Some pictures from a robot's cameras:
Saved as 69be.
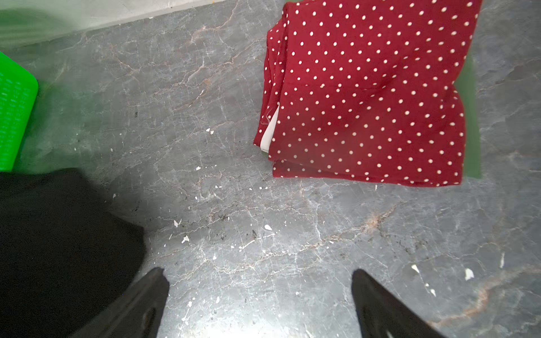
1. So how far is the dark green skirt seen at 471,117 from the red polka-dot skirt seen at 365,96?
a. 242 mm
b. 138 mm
b.
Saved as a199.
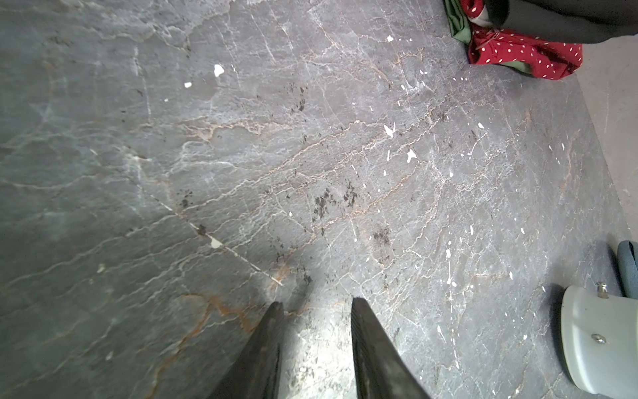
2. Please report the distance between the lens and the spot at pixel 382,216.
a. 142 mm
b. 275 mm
a.
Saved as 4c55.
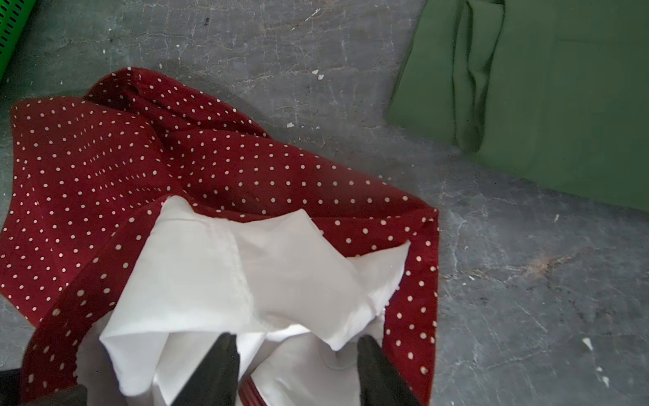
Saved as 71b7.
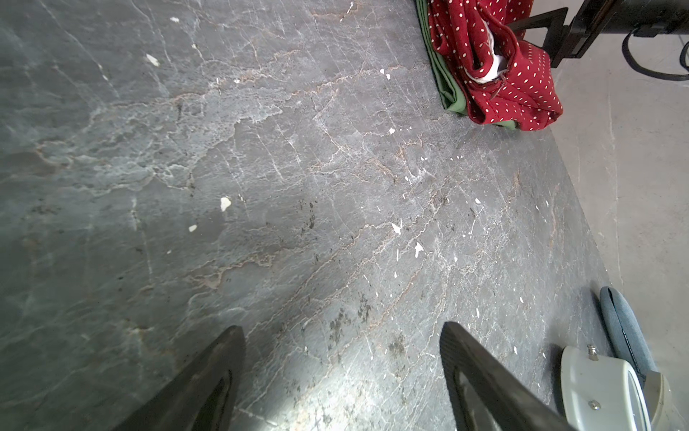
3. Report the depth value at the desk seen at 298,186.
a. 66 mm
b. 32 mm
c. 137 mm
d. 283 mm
c.
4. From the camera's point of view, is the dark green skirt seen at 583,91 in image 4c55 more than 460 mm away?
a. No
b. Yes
a.
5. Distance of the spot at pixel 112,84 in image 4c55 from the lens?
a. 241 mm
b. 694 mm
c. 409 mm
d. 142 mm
a.
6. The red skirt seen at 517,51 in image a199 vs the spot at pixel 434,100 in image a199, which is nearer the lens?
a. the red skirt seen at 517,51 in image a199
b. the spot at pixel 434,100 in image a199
b.
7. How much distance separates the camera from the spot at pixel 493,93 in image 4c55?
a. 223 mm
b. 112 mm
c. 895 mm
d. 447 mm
a.
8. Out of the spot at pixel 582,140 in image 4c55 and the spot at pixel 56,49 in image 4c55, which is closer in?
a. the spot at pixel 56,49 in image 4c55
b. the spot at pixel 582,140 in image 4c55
b.
